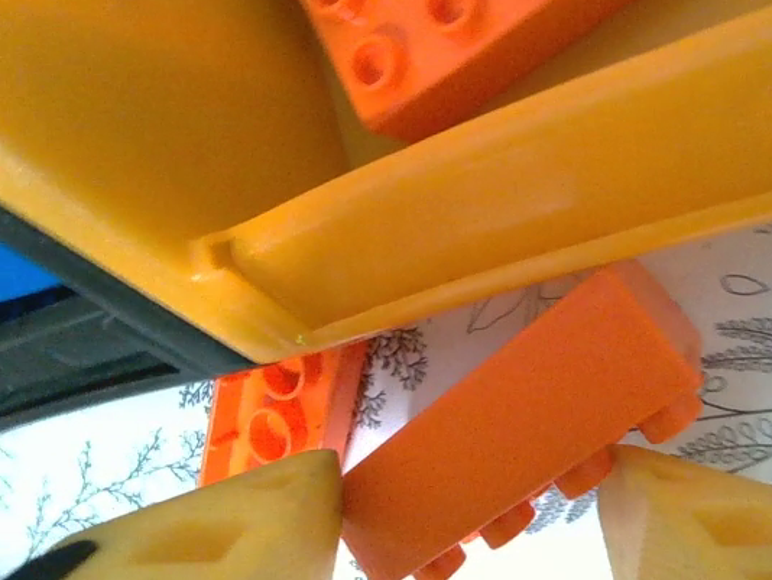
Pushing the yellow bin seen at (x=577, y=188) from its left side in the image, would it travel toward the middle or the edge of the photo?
the edge
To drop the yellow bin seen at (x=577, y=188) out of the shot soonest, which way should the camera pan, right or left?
left
